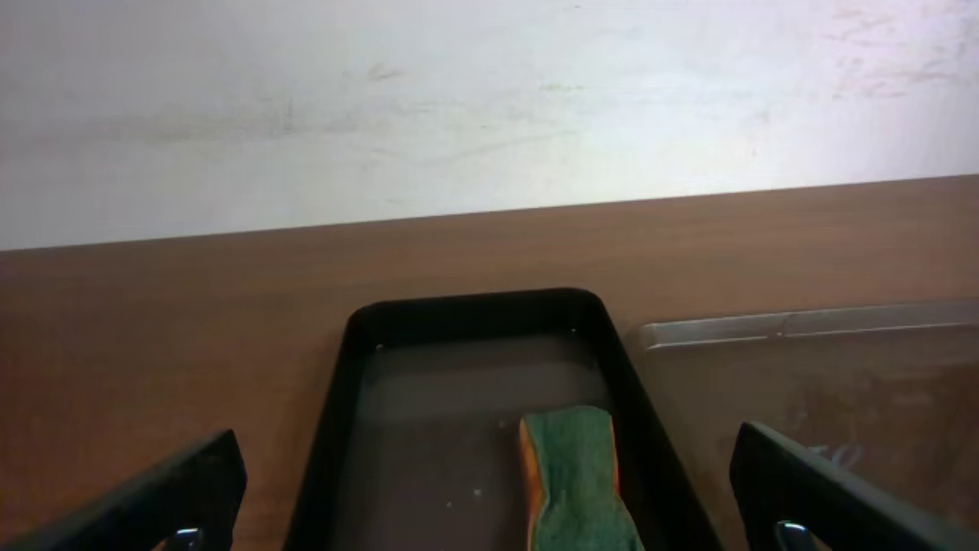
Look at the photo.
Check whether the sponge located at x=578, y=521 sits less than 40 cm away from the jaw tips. yes
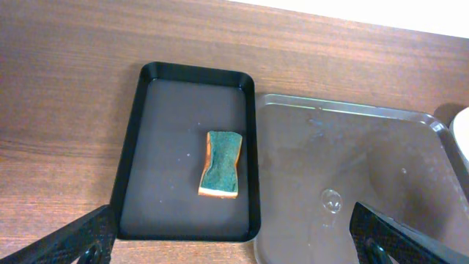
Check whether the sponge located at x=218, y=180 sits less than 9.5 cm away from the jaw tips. no
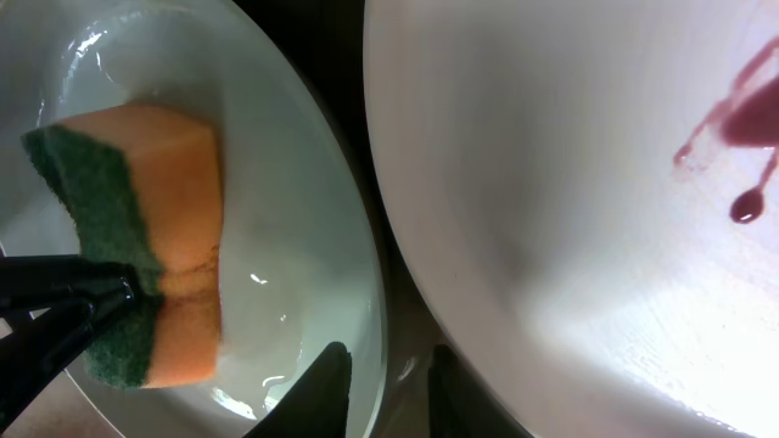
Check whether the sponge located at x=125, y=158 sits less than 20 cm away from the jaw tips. yes
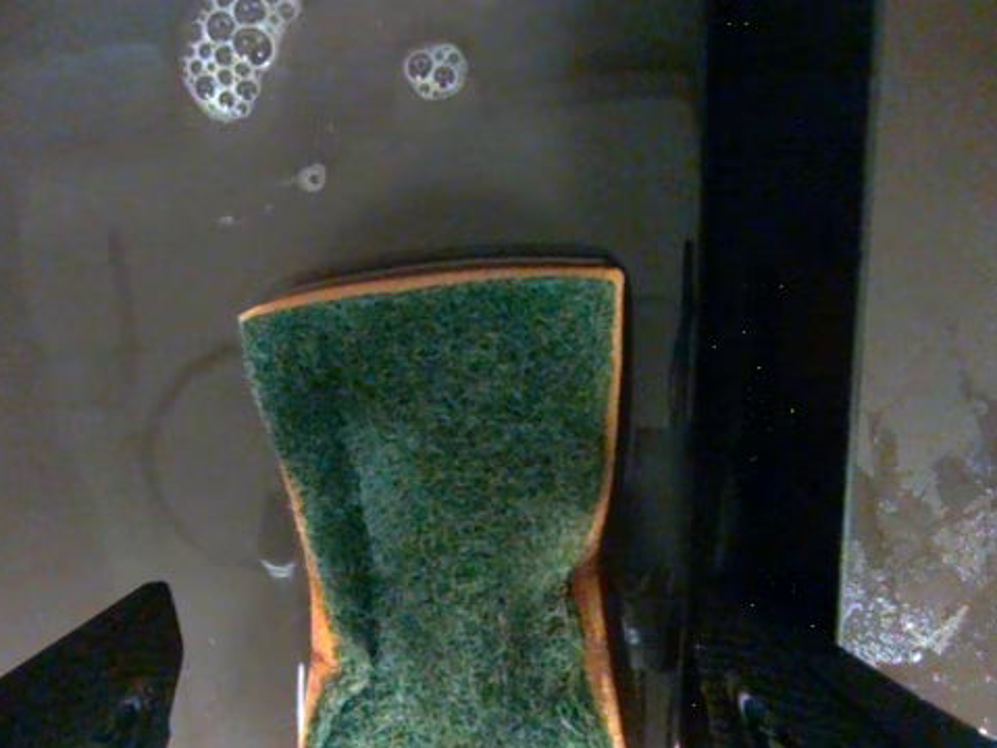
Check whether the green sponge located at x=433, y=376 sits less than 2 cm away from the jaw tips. no
